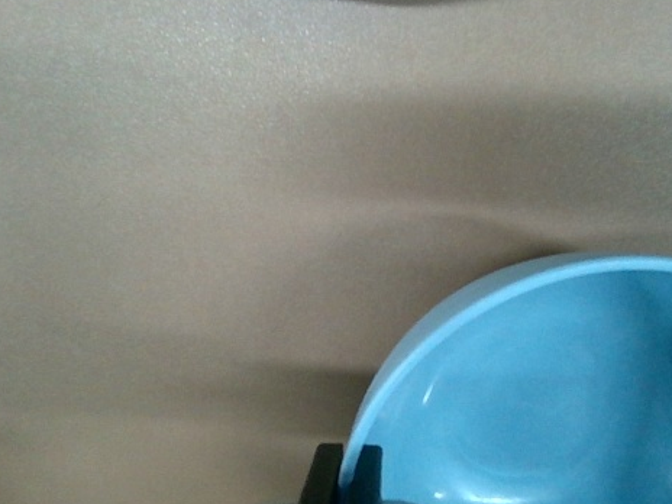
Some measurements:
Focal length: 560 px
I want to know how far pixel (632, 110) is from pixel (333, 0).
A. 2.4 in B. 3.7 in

B

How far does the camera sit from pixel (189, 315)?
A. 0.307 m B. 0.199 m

B

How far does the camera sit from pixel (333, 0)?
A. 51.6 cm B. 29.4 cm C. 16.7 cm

C

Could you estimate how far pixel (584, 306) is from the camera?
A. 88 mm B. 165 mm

B

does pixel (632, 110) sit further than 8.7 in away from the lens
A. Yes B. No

B

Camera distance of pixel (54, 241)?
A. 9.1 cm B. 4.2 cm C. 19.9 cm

C

